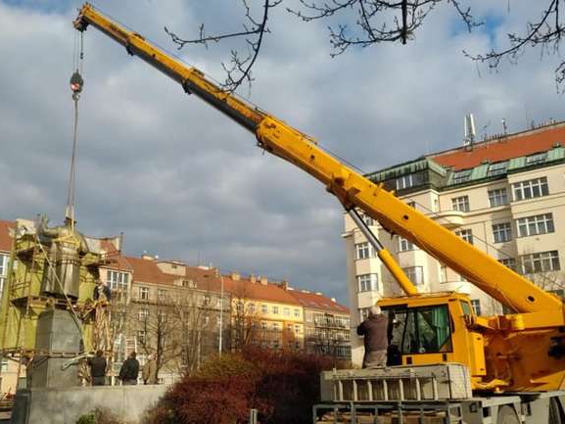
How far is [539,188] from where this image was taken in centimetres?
3780

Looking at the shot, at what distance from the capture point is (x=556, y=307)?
439 inches

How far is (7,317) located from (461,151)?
39297 millimetres

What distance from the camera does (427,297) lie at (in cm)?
1121

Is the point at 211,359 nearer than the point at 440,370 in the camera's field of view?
No

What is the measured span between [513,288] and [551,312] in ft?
2.94

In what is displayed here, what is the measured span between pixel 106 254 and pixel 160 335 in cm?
2939

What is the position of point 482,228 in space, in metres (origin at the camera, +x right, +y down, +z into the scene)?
(14.54, 1.21, 40.60)

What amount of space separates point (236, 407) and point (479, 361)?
22.3 ft

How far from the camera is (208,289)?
6605 centimetres

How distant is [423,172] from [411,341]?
33585mm

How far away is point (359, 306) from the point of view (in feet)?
140

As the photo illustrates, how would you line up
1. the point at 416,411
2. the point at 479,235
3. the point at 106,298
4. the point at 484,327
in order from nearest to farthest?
the point at 416,411
the point at 484,327
the point at 106,298
the point at 479,235

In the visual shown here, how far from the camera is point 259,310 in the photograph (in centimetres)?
7963

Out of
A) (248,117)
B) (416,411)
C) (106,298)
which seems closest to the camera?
(416,411)

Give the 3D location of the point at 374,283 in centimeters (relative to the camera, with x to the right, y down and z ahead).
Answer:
(688, 534, 4193)

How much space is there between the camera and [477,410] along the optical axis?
29.7ft

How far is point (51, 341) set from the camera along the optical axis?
1702 centimetres

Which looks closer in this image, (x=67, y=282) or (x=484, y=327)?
(x=484, y=327)

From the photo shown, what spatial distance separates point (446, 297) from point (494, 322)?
1.37 m

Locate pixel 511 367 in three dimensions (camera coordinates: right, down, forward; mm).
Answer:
(4770, 3241, 11594)

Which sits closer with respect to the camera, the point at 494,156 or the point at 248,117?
the point at 248,117

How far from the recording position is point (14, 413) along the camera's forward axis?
49.2 ft
